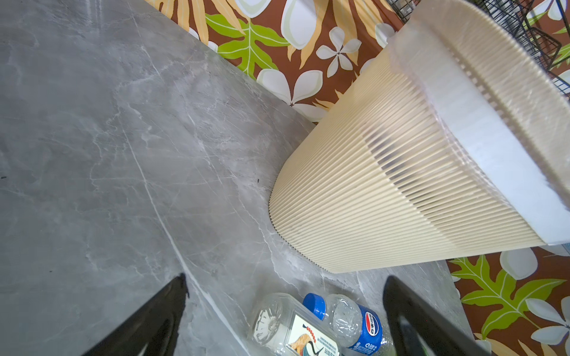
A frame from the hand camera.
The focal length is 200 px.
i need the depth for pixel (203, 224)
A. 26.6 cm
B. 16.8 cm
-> A
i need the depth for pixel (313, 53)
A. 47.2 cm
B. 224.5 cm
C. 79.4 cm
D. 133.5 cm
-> A
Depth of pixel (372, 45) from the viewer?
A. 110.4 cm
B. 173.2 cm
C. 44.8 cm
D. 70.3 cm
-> C
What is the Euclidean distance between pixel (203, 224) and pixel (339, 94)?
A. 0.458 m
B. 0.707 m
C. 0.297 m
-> A
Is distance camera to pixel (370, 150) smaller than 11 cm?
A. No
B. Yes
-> A
